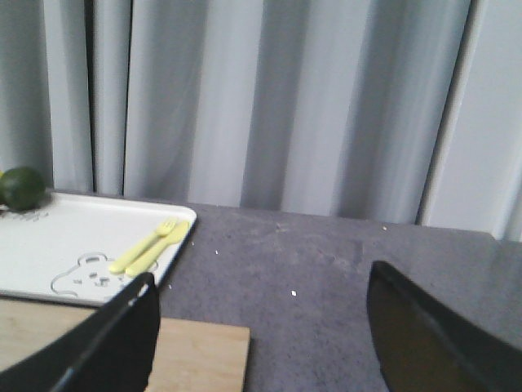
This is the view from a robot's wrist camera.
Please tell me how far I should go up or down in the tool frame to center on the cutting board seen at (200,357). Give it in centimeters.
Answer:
21.0 down
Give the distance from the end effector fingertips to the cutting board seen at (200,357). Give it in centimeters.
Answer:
29.6
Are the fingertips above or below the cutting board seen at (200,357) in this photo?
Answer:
above
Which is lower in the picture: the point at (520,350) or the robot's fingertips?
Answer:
the point at (520,350)
